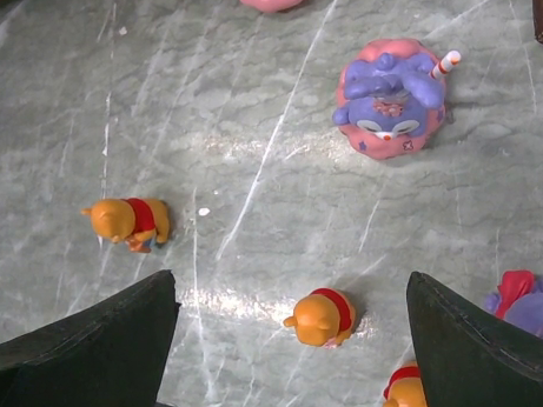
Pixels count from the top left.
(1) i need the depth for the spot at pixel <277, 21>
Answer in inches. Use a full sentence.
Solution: Measured from the camera, the spot at pixel <277, 21> is 11.3 in away.
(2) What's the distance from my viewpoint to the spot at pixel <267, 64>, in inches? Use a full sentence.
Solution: The camera sees the spot at pixel <267, 64> at a depth of 11.4 in.
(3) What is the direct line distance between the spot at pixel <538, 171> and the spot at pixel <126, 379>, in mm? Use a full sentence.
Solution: A string stretched from the spot at pixel <538, 171> to the spot at pixel <126, 379> would measure 213 mm.
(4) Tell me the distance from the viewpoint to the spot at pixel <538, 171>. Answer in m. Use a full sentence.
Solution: In this image, the depth of the spot at pixel <538, 171> is roughly 0.225 m.
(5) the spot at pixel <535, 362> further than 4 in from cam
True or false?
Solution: false
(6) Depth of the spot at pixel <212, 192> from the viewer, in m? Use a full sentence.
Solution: The distance from the camera to the spot at pixel <212, 192> is 0.304 m.
